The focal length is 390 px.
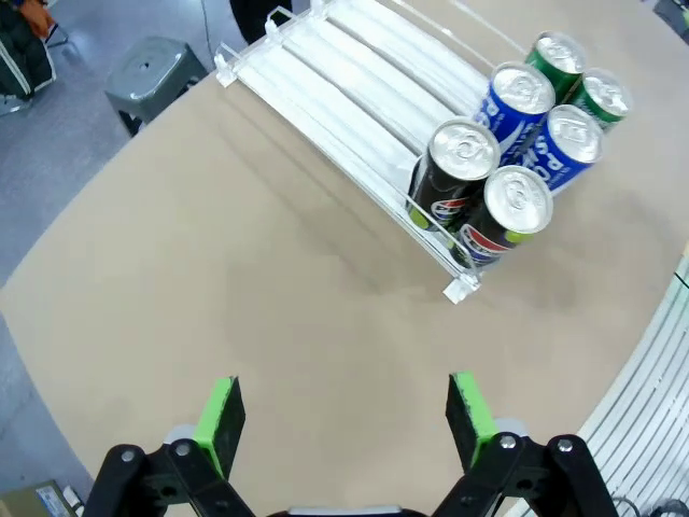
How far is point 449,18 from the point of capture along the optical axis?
1.448ft

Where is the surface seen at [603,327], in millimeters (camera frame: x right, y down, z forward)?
(278, 72, 351)

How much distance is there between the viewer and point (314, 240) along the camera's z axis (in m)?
0.375

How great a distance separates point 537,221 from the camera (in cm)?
24.8

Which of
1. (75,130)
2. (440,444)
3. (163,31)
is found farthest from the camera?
(163,31)

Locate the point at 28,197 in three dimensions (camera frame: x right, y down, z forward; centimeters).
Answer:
(-146.5, -29.3, 133.8)

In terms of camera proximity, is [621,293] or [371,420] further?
[621,293]

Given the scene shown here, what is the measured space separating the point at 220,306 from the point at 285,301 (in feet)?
0.215

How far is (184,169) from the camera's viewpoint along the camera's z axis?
1.294 ft

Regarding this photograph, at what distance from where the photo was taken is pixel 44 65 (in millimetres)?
1368

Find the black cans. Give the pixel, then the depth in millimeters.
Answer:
(464, 171), 256 millimeters

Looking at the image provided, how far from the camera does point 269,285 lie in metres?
0.365

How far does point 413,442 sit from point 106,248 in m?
0.381

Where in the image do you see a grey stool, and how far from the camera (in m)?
[151,69], 0.989 m

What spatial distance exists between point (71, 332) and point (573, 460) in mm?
459

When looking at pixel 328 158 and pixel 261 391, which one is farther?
pixel 328 158

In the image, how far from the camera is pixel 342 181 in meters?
0.388

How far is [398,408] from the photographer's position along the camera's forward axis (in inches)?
13.34

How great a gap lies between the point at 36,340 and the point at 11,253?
4.833 feet
